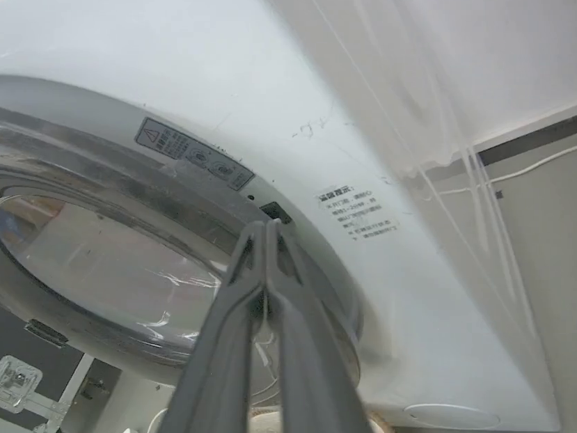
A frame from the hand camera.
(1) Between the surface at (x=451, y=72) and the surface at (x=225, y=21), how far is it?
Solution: Roughly 0.627 metres
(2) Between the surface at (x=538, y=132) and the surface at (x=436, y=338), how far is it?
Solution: Roughly 0.608 metres
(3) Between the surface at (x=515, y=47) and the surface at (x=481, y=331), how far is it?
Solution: Roughly 0.552 metres
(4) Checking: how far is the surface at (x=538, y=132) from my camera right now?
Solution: Roughly 0.700 metres
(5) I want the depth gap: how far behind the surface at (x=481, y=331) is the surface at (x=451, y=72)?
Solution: Roughly 0.376 metres
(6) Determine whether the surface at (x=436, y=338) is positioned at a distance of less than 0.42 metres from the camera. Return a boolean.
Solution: True
